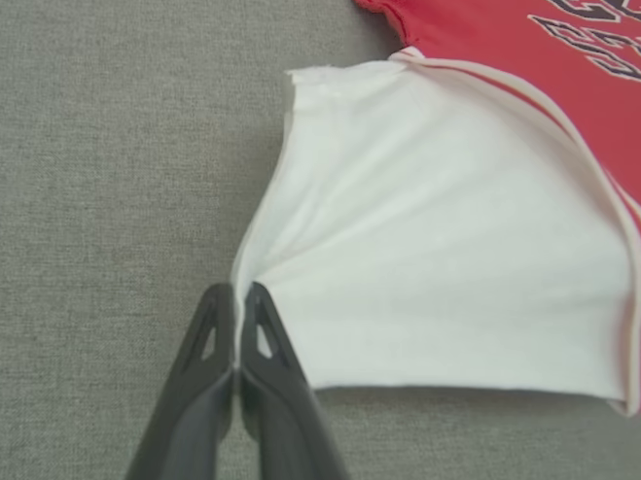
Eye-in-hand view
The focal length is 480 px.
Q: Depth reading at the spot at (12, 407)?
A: 5.4 inches.
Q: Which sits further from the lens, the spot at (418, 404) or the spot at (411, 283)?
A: The spot at (418, 404).
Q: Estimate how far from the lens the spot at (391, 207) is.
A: 6.2 inches.
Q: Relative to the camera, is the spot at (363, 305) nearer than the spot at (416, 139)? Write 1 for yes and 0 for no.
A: 1
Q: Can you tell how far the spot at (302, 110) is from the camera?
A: 6.2 inches.
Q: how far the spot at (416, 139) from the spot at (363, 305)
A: 2.5 inches.
